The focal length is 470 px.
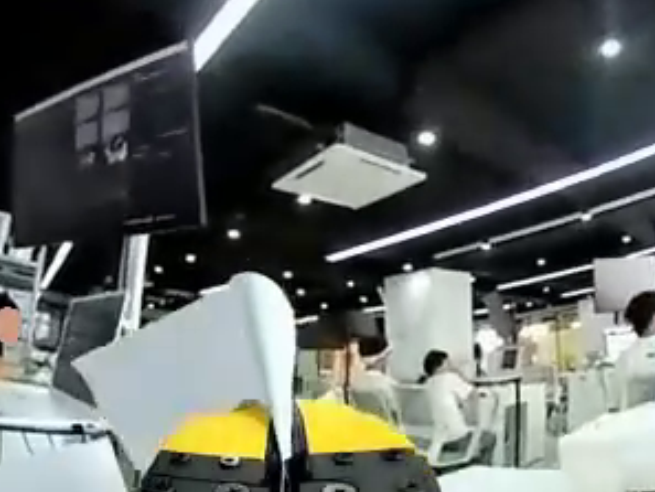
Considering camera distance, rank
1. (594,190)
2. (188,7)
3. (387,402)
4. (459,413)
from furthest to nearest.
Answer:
(594,190) > (387,402) > (459,413) > (188,7)

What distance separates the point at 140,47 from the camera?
2.563 meters

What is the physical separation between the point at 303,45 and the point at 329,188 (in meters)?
1.381

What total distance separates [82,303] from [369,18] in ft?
7.322

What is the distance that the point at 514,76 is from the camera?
9.353 feet

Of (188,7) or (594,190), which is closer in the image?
(188,7)

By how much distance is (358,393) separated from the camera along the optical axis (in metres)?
3.492

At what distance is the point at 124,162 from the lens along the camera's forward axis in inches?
32.26

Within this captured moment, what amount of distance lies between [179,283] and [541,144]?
437.1cm

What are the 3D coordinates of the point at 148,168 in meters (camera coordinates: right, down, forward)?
(-0.327, -0.138, 0.798)

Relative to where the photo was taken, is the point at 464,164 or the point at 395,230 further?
the point at 395,230

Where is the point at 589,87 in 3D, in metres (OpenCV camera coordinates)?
(1.974, -1.103, 2.899)

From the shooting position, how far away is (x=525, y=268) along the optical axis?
6234 millimetres

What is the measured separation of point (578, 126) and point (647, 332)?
1.942 m

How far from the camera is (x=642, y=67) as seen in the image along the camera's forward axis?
262.6 cm

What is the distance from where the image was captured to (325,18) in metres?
2.430

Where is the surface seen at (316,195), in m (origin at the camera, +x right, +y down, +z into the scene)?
(-0.092, -0.426, 3.895)

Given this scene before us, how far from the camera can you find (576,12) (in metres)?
2.259

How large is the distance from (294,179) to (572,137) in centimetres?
239.8

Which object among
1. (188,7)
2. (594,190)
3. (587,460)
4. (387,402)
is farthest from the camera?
(594,190)

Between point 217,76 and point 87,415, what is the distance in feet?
8.683

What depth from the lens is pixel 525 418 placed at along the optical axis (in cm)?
351.0

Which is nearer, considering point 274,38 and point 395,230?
point 274,38
